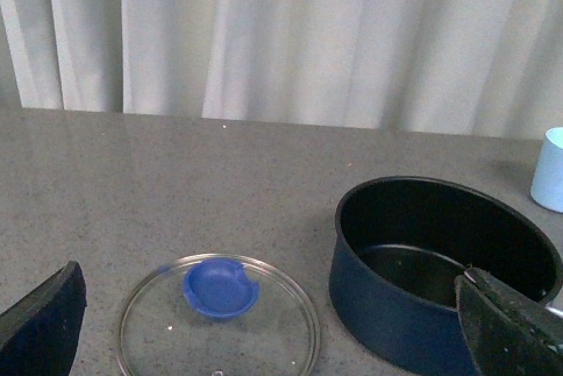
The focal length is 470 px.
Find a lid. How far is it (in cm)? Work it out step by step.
Location: (218, 339)
Edges: (116, 337), (319, 337)
Size in pixels = 319 − 116 = 203 px
Physical size ≈ 16.5 cm
Distance = focal length × physical size ÷ size in pixels = 470 × 16.5 ÷ 203 = 38.2 cm
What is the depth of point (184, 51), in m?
0.702
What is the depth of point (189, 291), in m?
0.354
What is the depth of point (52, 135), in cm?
69.3
